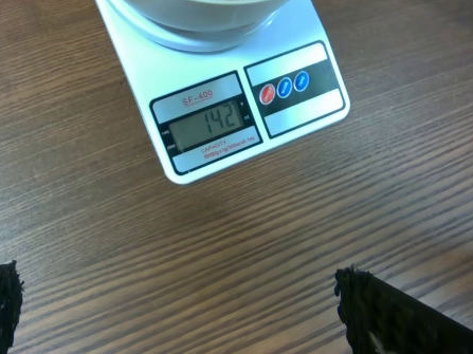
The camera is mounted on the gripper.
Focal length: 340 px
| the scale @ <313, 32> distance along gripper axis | 0.202 m |
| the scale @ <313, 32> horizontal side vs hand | Right |
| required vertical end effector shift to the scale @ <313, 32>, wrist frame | Up: 0.049 m |
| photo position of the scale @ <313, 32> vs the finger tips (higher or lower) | Higher |
